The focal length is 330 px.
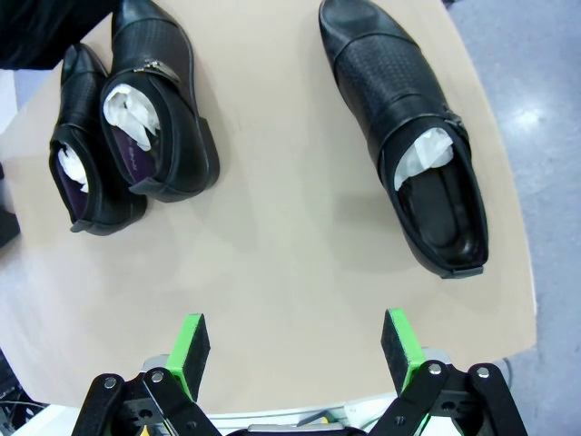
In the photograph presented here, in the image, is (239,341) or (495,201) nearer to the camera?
(495,201)

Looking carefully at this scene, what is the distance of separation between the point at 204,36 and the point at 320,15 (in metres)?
0.137

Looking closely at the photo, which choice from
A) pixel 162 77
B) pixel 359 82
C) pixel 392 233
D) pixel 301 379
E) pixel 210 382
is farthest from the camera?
pixel 210 382

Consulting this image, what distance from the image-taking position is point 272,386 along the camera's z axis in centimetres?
39.4

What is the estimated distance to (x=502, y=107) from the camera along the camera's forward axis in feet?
3.245

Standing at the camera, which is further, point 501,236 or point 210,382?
point 210,382

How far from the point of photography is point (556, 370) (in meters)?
1.089

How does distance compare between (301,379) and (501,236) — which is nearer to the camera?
(501,236)

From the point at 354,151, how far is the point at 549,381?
1657 mm

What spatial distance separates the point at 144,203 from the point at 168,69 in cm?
16.8

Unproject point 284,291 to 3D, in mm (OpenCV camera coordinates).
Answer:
(-7, 73, 359)

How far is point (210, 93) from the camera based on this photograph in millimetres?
332

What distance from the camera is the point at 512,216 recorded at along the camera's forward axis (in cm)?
28.1

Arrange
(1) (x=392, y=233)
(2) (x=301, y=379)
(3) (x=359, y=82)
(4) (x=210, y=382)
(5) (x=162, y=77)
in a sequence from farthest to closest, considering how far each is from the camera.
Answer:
(4) (x=210, y=382) → (2) (x=301, y=379) → (1) (x=392, y=233) → (5) (x=162, y=77) → (3) (x=359, y=82)

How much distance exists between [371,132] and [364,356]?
250 mm

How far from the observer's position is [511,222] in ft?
0.928

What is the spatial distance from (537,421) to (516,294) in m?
1.667

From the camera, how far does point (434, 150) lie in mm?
225

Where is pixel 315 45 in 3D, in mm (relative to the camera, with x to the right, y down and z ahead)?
(24, -177, 296)

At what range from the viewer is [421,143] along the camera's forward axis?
0.218 m

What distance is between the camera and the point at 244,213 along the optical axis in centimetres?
35.1

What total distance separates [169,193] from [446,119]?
0.243m

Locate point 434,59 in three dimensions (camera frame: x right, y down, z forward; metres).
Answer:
(0.138, -0.158, 0.270)
